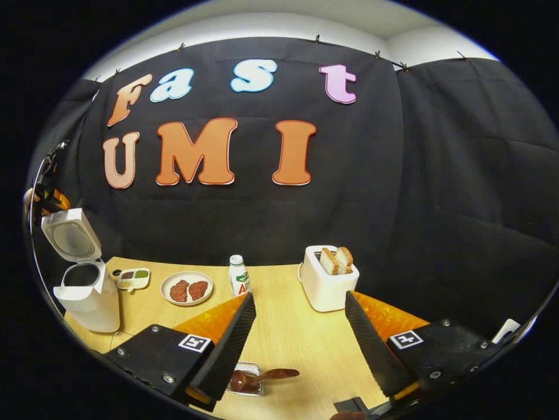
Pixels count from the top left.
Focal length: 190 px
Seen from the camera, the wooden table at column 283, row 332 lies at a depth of 41.9 cm.
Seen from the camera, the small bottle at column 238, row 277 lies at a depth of 44.9 cm.
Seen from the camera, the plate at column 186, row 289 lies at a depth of 54.6 cm.
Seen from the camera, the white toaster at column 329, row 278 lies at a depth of 41.0 cm.
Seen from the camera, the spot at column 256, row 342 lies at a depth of 37.7 cm.
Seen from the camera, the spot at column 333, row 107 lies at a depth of 68.7 cm.
